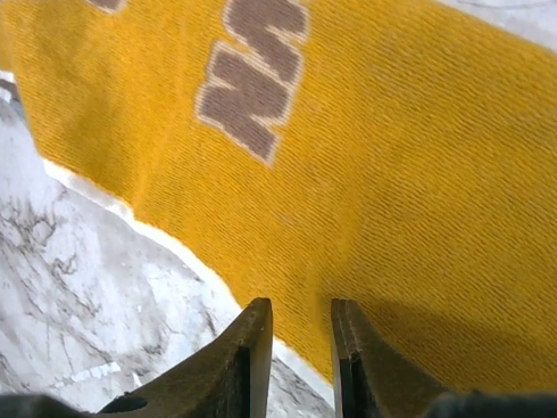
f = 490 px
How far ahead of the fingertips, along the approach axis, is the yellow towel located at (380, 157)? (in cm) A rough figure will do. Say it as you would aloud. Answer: Three centimetres.
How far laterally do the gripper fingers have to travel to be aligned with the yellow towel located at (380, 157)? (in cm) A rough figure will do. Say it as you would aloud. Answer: Two centimetres right.
